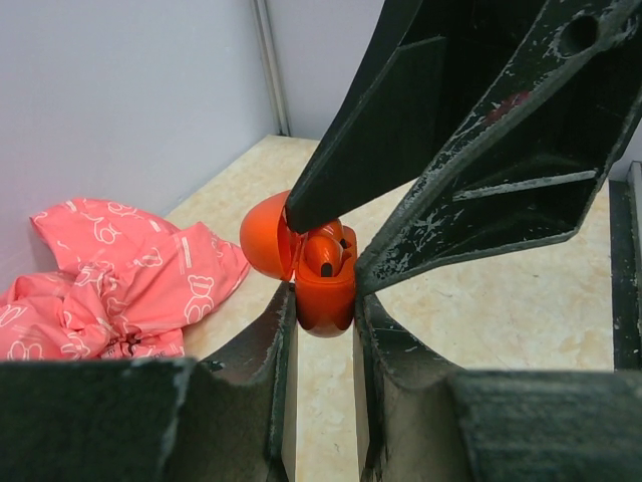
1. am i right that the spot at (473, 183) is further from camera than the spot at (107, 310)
no
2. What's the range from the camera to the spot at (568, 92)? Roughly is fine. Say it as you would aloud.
eleven centimetres
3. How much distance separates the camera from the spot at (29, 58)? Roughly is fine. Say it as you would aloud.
fifty centimetres
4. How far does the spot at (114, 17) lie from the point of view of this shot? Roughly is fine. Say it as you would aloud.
fifty-eight centimetres
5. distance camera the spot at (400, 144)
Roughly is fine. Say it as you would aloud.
fourteen centimetres
